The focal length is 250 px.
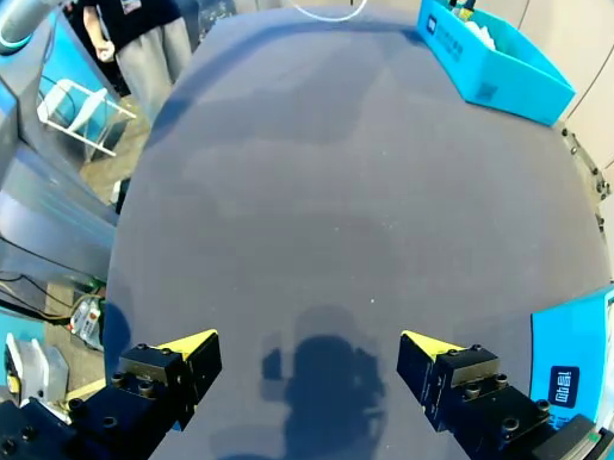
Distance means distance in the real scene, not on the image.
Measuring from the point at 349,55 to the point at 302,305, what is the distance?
52.1 cm

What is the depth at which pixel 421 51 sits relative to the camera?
1.524 ft

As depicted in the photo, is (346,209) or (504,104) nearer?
(346,209)

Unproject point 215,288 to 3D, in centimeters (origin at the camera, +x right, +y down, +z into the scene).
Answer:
(-11.4, 7.2, 29.1)

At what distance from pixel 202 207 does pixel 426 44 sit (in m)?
0.68

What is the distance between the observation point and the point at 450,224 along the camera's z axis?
296mm

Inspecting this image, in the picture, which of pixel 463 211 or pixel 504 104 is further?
pixel 504 104

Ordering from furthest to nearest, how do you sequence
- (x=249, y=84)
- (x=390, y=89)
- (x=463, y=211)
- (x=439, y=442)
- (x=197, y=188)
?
(x=249, y=84)
(x=390, y=89)
(x=197, y=188)
(x=463, y=211)
(x=439, y=442)

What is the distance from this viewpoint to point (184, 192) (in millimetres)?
350

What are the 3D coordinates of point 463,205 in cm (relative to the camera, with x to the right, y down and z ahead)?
(22.0, -3.7, 30.5)

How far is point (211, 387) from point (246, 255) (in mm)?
174

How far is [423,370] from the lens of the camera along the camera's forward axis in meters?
0.08

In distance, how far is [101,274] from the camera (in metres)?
0.57

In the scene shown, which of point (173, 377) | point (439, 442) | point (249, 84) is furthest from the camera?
point (249, 84)

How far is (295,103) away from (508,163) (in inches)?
15.55

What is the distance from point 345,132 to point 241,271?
0.25 metres

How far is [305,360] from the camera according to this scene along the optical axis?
25.2 centimetres

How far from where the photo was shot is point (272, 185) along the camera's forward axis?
0.34 metres

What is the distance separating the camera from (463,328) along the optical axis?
0.807ft

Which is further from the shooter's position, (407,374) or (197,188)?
(197,188)

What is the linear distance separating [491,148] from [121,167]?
2068 mm

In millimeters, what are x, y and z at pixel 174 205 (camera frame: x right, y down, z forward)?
(-200, -39, 342)

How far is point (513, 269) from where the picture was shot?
0.26 metres
